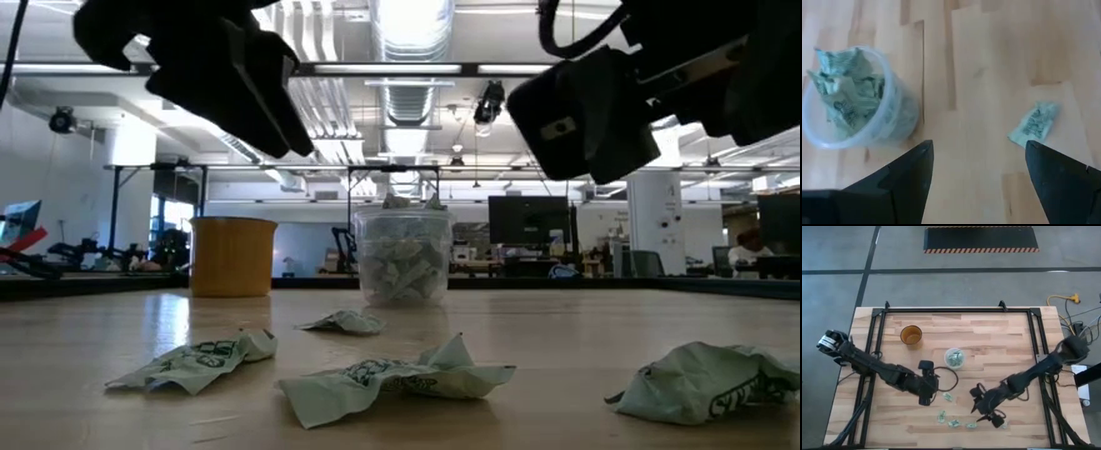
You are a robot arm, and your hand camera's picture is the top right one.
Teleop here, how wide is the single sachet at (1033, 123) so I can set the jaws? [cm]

Looks like 2.9 centimeters.

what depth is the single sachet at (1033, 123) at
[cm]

20.9 centimeters, roughly.

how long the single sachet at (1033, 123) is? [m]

Looks like 0.058 meters.

